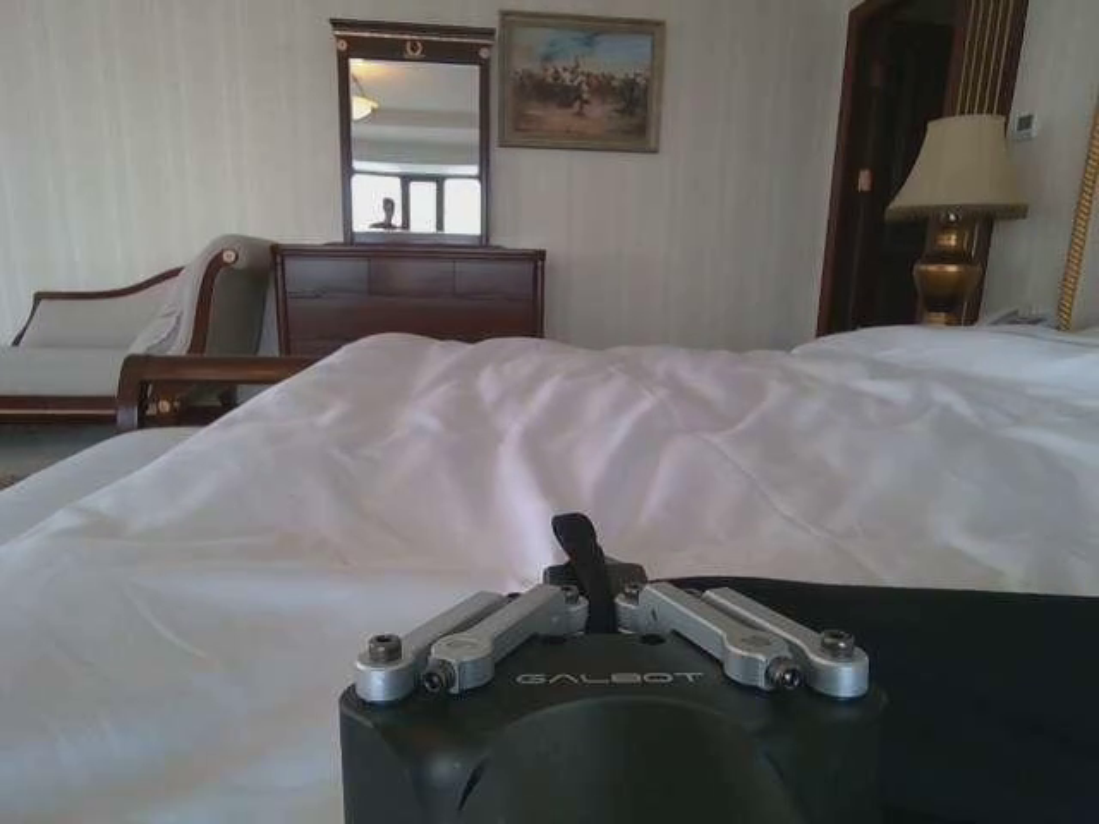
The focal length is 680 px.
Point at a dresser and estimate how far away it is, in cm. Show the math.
Pixel: (340, 296)
Edges: (277, 301), (541, 301)
Size in pixels = 541 - 277 = 264 px
Real size ≈ 113.6 cm
Depth = focal length * real size / size in pixels = 680 * 113.6 / 264 = 292.6 cm
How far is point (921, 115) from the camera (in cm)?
326.8
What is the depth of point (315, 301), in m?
2.902
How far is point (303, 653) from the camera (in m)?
0.289
